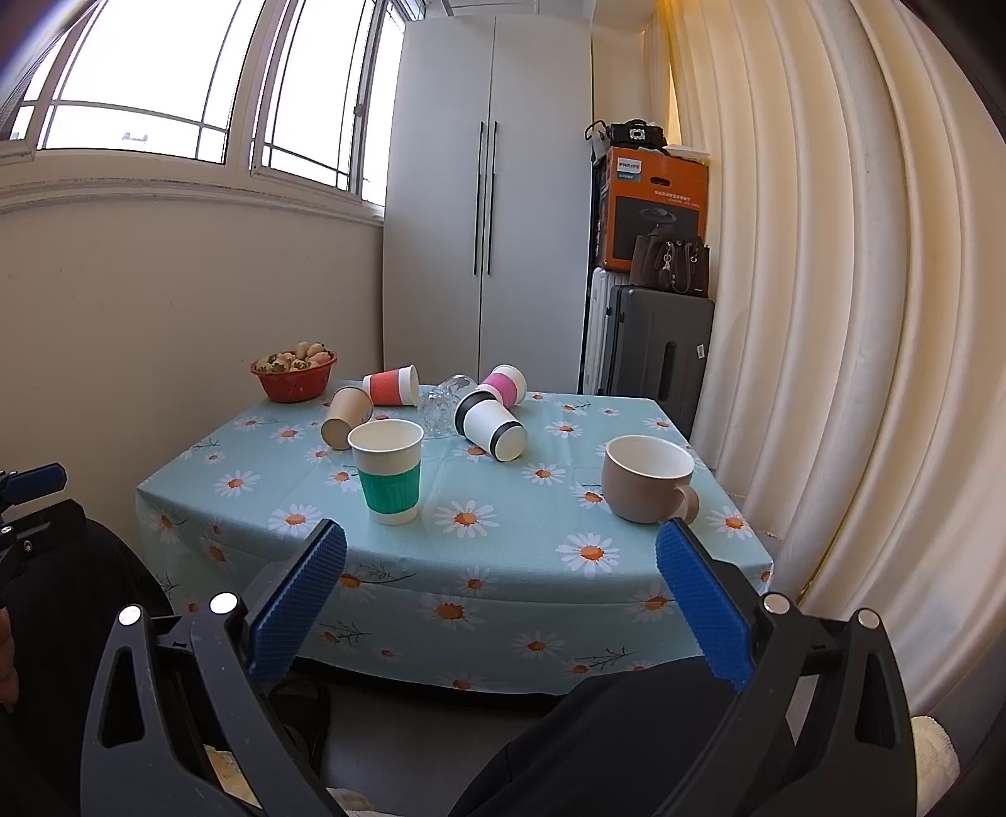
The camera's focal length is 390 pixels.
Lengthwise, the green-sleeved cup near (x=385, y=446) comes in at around 10.7 cm.
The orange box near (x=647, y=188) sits 128.3 cm from the camera.
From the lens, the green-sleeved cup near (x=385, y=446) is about 36.1 cm away.
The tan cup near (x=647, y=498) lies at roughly 35.8 cm from the camera.
